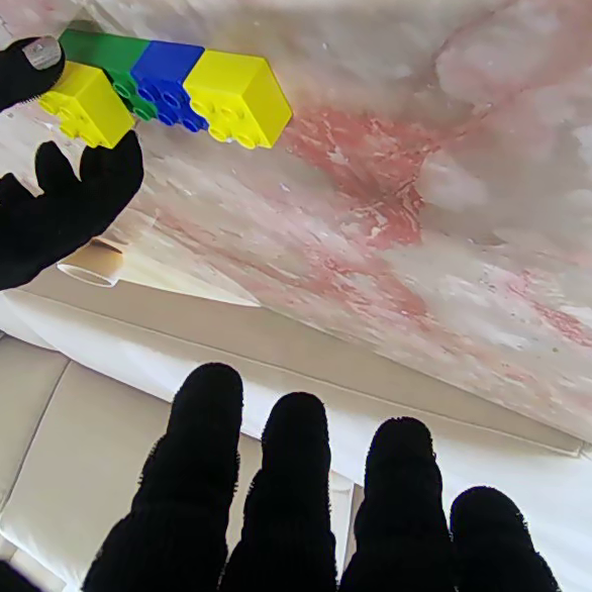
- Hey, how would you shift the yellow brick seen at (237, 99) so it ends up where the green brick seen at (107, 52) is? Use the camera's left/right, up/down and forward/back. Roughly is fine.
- 0.06 meters to the left, 0.04 meters up, 0.04 meters forward
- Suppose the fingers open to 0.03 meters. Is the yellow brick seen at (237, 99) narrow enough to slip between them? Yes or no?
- no
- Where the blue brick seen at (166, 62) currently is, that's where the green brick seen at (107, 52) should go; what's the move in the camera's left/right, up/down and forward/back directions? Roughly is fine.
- 0.03 meters to the right, 0.01 meters down, 0.02 meters back
